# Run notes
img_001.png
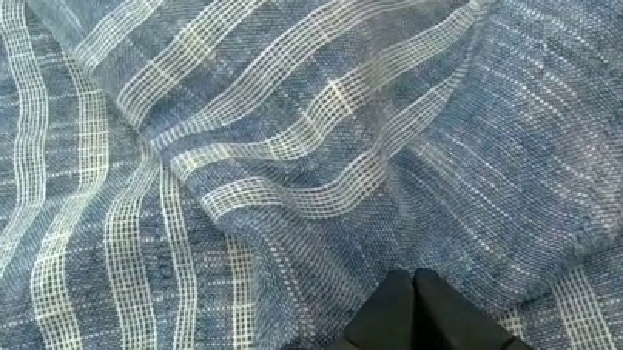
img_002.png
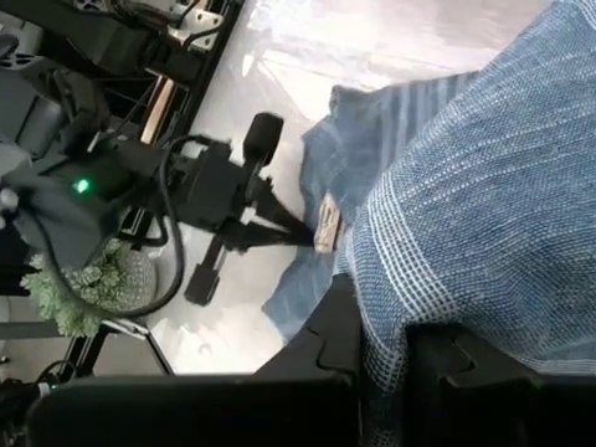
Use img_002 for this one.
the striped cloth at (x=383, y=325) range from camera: 78mm
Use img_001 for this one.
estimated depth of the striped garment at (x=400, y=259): 107mm
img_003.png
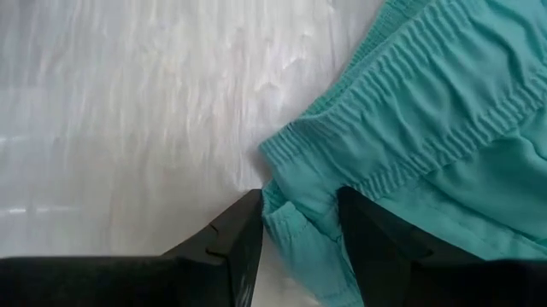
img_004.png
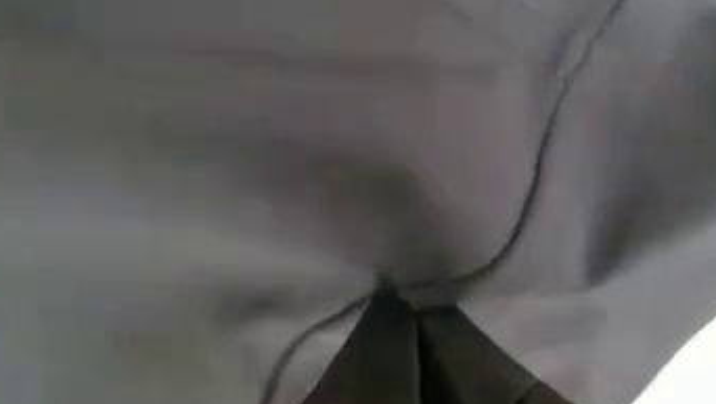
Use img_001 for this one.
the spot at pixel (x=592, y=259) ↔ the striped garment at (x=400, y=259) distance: 44mm
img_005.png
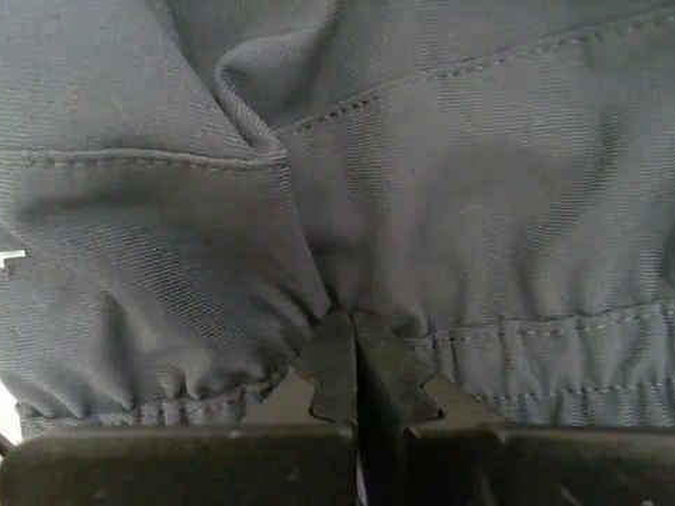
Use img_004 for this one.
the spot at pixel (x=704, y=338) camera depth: 132mm
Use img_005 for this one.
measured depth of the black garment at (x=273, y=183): 98mm
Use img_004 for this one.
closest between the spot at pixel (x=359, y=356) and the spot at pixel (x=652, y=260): The spot at pixel (x=359, y=356)
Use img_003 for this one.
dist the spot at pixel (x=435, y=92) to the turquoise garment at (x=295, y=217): 68mm
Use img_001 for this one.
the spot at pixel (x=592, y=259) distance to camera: 106mm
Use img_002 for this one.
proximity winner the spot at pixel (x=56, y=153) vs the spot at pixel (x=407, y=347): The spot at pixel (x=407, y=347)
